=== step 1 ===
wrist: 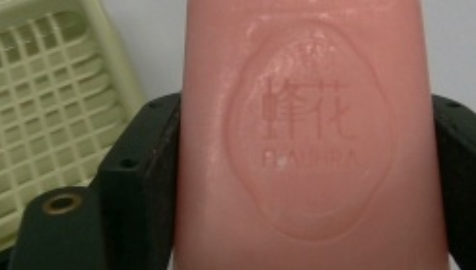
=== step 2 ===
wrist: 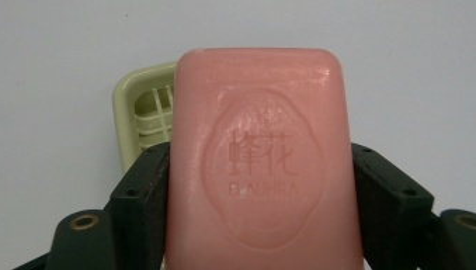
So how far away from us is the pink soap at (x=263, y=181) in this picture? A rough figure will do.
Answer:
Close to 8 cm.
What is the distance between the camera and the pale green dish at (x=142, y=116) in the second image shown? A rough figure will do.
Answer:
About 19 cm from the camera.
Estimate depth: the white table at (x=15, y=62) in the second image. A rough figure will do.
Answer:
Maybe 22 cm.
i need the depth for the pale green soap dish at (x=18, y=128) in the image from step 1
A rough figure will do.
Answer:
18 cm or so.
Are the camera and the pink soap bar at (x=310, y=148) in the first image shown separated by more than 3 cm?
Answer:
yep
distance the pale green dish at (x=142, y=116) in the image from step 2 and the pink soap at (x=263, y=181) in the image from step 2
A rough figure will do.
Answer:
I get 13 cm.
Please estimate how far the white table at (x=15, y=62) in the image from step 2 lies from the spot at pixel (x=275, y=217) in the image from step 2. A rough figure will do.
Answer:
Straight line: 24 cm.
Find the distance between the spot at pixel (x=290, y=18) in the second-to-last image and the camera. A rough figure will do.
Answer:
Roughly 8 cm.
